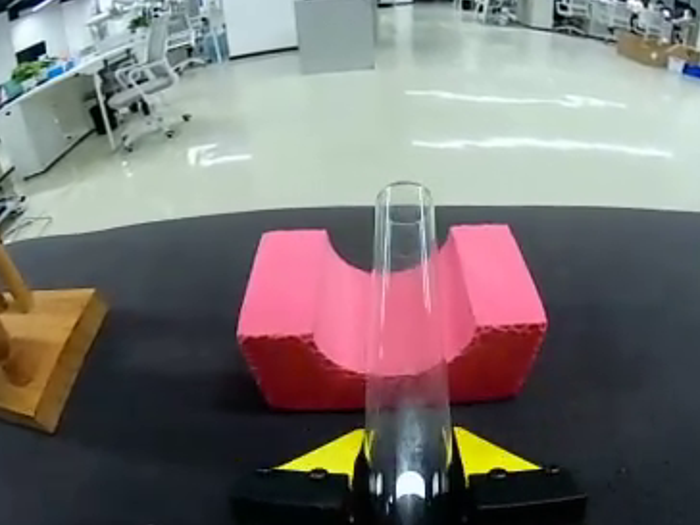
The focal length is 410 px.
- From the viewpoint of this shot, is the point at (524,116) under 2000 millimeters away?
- no
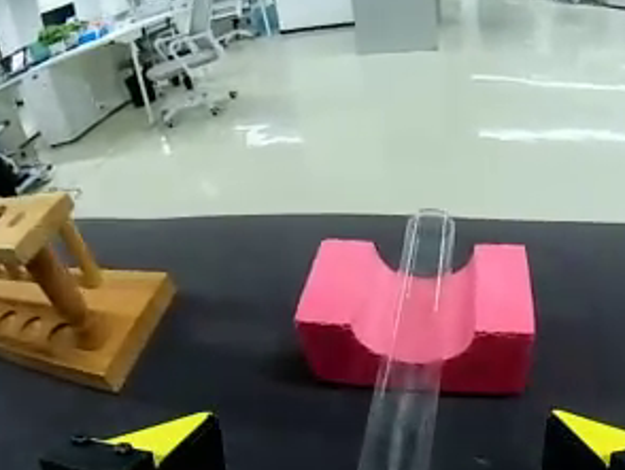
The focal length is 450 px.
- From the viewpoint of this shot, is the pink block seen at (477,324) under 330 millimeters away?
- yes
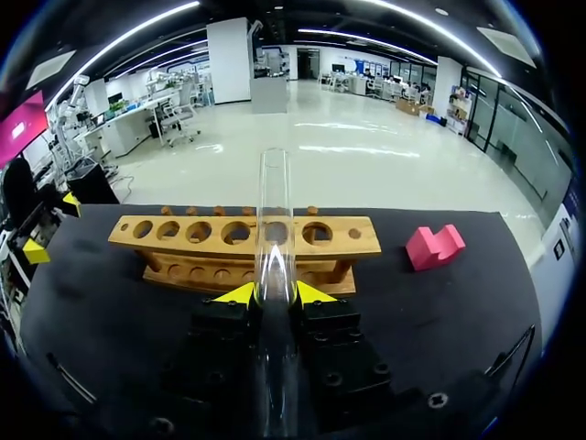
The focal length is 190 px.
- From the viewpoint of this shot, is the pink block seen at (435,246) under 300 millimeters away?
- yes
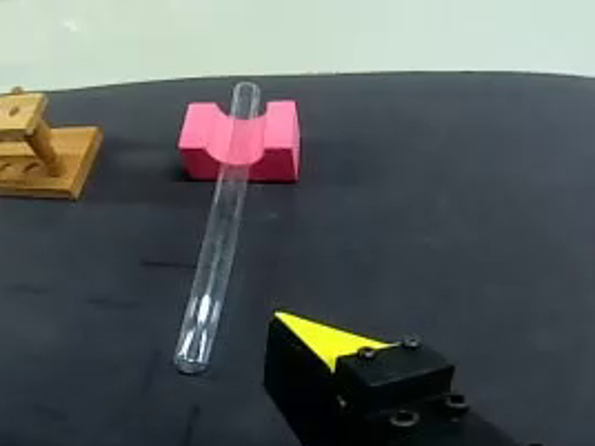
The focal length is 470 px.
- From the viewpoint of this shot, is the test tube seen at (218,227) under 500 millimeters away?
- yes
